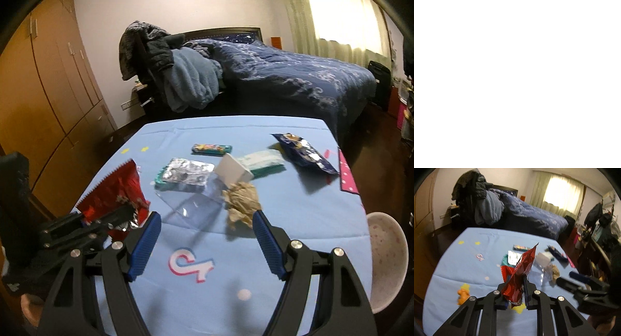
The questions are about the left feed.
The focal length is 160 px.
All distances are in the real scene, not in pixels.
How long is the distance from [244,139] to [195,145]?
10.2 centimetres

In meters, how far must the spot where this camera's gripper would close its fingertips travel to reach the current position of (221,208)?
0.086

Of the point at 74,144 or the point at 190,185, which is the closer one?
the point at 190,185

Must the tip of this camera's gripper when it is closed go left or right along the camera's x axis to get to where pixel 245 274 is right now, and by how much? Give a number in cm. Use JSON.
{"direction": "right", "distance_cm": 4.0}

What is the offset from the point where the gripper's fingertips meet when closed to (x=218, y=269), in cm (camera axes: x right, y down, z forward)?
(1.2, 7.2, 2.3)

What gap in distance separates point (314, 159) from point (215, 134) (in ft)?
0.725

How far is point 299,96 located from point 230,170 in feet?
1.637

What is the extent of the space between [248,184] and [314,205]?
99 mm

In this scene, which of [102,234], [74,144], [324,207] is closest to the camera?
[102,234]

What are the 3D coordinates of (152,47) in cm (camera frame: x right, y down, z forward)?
(-27.6, -61.9, 57.3)

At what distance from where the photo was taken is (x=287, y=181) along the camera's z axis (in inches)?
8.58

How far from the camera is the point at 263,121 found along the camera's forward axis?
0.360m

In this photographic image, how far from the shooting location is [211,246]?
0.577 feet

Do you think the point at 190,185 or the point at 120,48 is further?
the point at 120,48

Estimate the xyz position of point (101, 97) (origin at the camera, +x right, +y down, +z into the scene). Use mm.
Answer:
(-1315, -927, 1480)

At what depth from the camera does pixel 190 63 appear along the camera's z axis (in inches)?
25.95

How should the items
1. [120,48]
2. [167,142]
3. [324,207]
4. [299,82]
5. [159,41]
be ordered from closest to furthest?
[324,207], [167,142], [299,82], [159,41], [120,48]

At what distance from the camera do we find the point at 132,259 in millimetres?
65

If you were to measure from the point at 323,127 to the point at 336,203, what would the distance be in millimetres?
226

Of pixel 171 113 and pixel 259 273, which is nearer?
pixel 259 273

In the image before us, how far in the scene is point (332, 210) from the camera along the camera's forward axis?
0.162 meters

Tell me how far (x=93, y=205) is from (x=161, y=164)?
7.51 inches

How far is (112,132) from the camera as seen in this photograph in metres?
1.479

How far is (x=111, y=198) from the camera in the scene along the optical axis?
14.6 cm

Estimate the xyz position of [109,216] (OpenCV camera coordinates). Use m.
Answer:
(-0.098, 0.045, 0.133)

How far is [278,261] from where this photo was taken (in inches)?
2.65

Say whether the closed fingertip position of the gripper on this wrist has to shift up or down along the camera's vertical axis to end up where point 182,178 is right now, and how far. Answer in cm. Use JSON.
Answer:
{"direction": "up", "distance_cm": 2.6}
